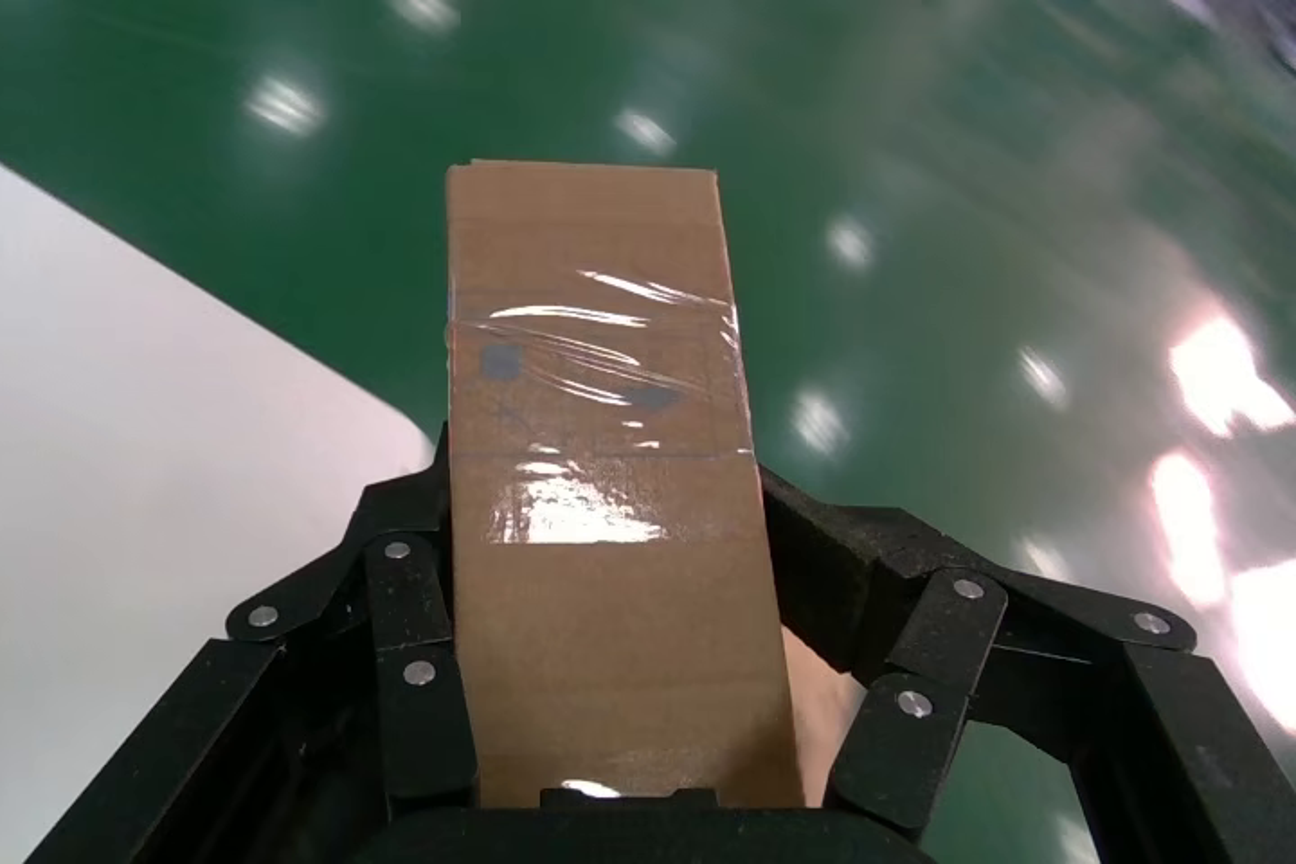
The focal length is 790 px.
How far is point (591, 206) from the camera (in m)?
0.14
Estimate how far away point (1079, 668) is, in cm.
10.0
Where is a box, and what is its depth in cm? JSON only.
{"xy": [614, 602], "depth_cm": 11.9}
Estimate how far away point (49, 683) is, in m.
0.20
